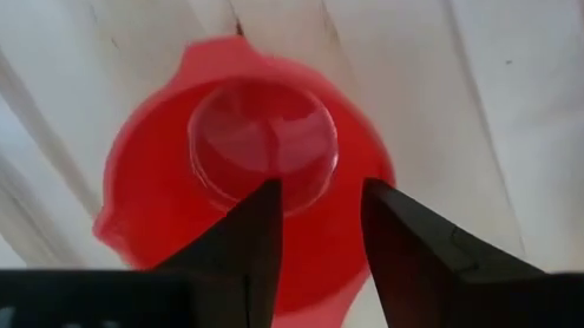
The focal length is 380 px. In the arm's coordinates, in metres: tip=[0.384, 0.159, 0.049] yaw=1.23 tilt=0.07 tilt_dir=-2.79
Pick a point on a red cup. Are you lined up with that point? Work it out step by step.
Red cup: at (248, 122)
Going straight down, the gripper lands at: (321, 147)
Gap right in the picture ≈ -0.028 m
Gap up in the picture ≈ 0.009 m
Picture right, in the arm's axes = (cos(yaw), sin(yaw)) = (cos(1.23), sin(1.23)) = (0.334, 0.942)
Picture up, in the arm's axes = (-sin(yaw), cos(yaw)) = (-0.942, 0.334)
Move = gap right * picture right + gap up * picture up = -0.028 * (0.334, 0.942) + 0.009 * (-0.942, 0.334) = (-0.018, -0.023) m
New position = tip + move = (0.384, 0.159) + (-0.018, -0.023) = (0.366, 0.136) m
Distance to move = sqrt((-0.018)^2 + (-0.023)^2) = 0.029 m
Lined up (within 0.02 m)? 0.029 >= 0.02, so no
